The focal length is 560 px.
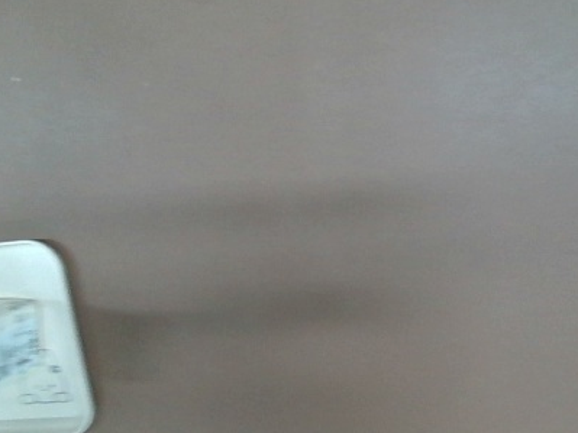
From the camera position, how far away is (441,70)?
489mm

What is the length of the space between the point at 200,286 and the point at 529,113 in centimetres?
35.3

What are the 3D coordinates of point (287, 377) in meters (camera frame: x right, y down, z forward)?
(-0.001, 0.164, 0.568)

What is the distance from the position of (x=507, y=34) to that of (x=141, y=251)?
403 mm

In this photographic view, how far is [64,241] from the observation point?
605mm

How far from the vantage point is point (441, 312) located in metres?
0.52

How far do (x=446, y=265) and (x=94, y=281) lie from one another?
0.36 m

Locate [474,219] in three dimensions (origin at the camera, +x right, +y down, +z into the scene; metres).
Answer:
(0.170, 0.003, 0.500)

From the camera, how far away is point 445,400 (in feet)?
1.74

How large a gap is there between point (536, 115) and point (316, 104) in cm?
19.7

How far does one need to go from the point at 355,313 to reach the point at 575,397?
22.7 cm

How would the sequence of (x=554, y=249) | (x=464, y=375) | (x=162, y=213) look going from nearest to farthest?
(x=554, y=249)
(x=464, y=375)
(x=162, y=213)

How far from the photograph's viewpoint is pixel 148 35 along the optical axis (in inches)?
21.66

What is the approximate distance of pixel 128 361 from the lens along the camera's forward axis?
609mm

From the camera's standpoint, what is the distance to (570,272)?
485 millimetres

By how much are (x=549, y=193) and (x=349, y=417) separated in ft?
0.97

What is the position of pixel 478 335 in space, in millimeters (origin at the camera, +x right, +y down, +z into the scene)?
(181, 113, 513)

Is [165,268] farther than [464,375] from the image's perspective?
Yes

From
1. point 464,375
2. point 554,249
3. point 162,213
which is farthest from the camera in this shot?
point 162,213

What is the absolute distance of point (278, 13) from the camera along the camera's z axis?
51.8 centimetres

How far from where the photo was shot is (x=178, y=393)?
0.60 meters

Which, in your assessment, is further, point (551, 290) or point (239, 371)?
point (239, 371)

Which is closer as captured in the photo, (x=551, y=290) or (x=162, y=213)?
(x=551, y=290)
